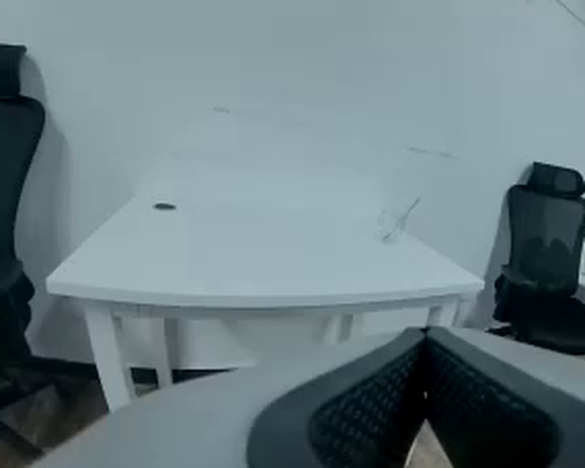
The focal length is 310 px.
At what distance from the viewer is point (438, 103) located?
1.145 meters

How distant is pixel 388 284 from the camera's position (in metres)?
0.683

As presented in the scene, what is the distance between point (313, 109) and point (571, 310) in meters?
1.568

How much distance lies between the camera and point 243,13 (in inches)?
37.55

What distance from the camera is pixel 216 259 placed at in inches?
28.53

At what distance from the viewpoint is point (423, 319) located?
1.493m

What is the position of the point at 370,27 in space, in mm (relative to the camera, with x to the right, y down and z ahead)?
(239, -785, 1011)

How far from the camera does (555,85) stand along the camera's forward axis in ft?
3.910

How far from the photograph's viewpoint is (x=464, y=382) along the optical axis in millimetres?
80

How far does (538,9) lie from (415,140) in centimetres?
113.2

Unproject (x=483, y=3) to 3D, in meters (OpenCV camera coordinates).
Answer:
(0.796, -1.092, 1.000)

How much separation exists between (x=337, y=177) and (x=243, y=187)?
13.64 inches

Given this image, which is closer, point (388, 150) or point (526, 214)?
point (388, 150)

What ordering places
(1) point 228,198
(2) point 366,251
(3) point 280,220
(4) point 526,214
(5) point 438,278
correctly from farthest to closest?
(4) point 526,214 > (1) point 228,198 > (3) point 280,220 > (2) point 366,251 > (5) point 438,278

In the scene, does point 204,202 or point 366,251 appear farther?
point 204,202

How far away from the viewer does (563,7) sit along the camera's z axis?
102.6cm

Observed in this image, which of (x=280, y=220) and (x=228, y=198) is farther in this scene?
(x=228, y=198)

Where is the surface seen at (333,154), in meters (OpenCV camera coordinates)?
(0.143, -0.295, 1.161)

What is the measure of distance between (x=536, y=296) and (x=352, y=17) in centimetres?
162.6

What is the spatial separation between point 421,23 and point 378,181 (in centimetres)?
70.3

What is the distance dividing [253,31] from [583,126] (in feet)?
6.733

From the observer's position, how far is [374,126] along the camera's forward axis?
1143 millimetres

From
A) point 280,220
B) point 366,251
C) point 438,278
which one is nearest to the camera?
point 438,278
